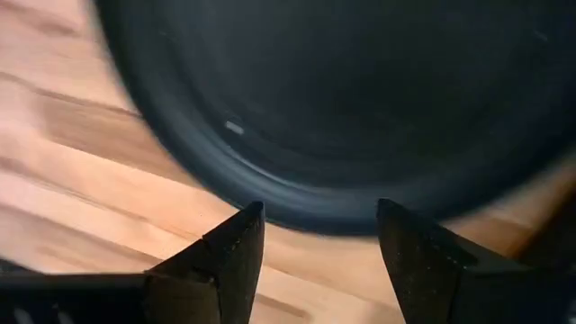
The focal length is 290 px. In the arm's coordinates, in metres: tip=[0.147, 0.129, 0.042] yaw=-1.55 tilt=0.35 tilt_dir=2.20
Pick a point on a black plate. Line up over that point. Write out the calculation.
Black plate: pixel (360, 100)
Going straight down, the gripper lands at: (341, 154)
Offset right in the picture ≈ 0.007 m
Offset up in the picture ≈ 0.028 m
Picture right, in the arm's axes = (cos(yaw), sin(yaw)) = (cos(-1.55), sin(-1.55)) = (0.021, -1.000)
Picture up, in the arm's axes = (-sin(yaw), cos(yaw)) = (1.000, 0.021)
Move = offset right × picture right + offset up × picture up = 0.007 × (0.021, -1.000) + 0.028 × (1.000, 0.021) = (0.028, -0.006) m
New position = tip + move = (0.147, 0.129) + (0.028, -0.006) = (0.175, 0.123) m
Length of the move = √(0.028² + (-0.006)²) = 0.029 m
Lined up before the move (within 0.02 m)? 0.029 ≥ 0.02, so no
